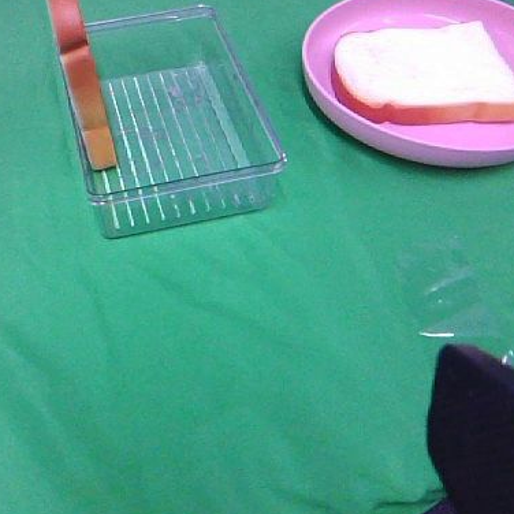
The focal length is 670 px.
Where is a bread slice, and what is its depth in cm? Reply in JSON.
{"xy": [444, 74], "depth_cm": 52.0}
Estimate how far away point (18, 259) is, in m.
0.453
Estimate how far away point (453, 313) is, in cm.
41.5
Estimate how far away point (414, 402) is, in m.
0.379
